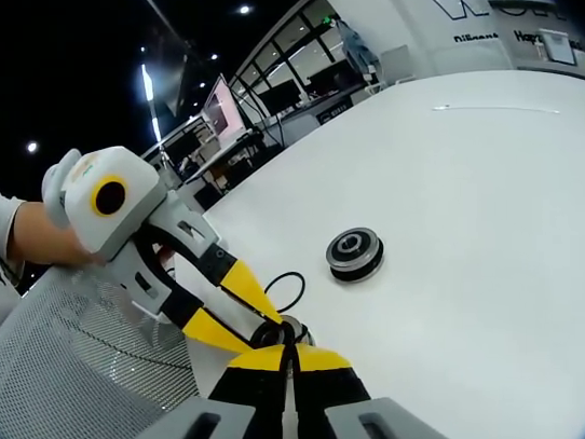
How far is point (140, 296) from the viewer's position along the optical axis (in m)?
0.122

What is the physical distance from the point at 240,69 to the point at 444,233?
4956 mm

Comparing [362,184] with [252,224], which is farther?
[252,224]

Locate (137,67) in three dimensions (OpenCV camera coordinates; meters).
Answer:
(-2.113, -2.219, 2.121)

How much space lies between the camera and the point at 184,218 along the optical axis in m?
0.153

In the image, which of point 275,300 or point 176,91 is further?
point 176,91

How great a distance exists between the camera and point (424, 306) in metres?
0.110

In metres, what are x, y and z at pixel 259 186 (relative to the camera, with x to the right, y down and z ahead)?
(-0.075, -0.078, 0.522)

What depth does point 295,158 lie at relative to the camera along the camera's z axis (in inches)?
22.20

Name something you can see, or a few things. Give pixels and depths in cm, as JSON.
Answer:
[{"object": "metal wheel", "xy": [296, 321], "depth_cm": 13.3}]

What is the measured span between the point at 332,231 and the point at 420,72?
2304 millimetres

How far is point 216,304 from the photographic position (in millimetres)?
224

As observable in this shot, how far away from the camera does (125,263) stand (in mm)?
130

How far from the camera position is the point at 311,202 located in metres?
0.305

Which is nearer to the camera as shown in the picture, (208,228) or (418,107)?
(208,228)

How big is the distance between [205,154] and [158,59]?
9.941 ft

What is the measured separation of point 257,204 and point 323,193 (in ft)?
0.514

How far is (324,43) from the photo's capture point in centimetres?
275.2
